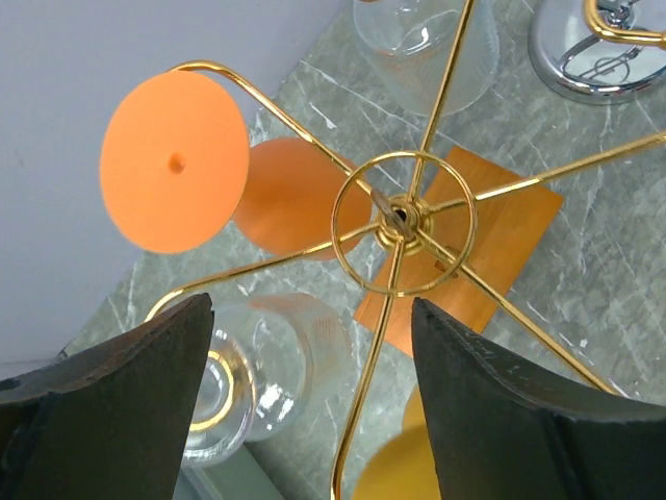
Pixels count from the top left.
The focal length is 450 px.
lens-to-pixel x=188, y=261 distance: 591 mm
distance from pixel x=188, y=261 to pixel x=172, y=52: 261 mm
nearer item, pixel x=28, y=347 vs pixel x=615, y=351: Pixel x=615, y=351
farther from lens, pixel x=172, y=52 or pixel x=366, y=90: Pixel x=366, y=90
